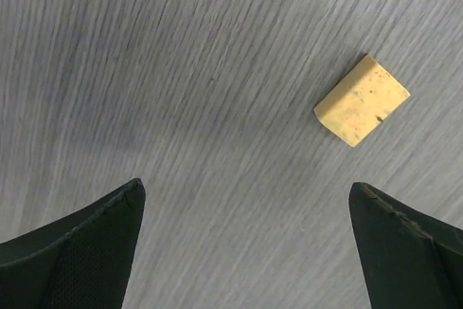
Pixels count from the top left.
How wide should I open the fingers to get around the yellow block? -> 3.1 cm
How far off is the yellow block from whoever took this picture? -> 14.6 cm
